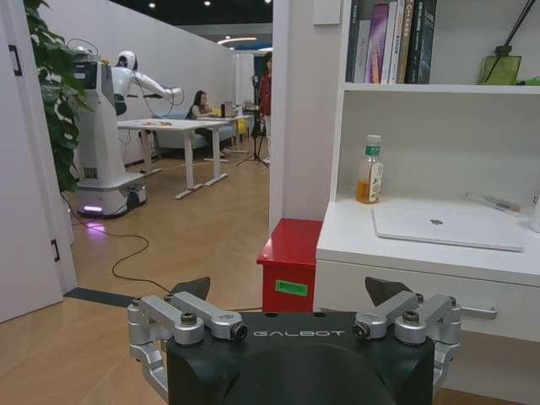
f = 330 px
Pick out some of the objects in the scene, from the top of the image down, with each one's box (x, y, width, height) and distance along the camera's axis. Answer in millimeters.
- green leafy plant: [24, 0, 65, 192]; 2041 mm
- book: [396, 0, 19, 84]; 885 mm
- book: [345, 0, 15, 83]; 903 mm
- book: [389, 0, 16, 84]; 881 mm
- book: [406, 0, 30, 84]; 891 mm
- book: [381, 1, 16, 83]; 911 mm
- book: [365, 3, 24, 81]; 888 mm
- book: [354, 20, 16, 63]; 919 mm
- green glass diffuser bottle: [478, 46, 43, 39]; 972 mm
- white robot: [75, 51, 108, 167]; 2764 mm
- blue sofa: [157, 110, 78, 39]; 5406 mm
- white table: [117, 119, 111, 80]; 3372 mm
- white table: [315, 186, 225, 218]; 1148 mm
- silver laptop: [372, 207, 152, 44]; 790 mm

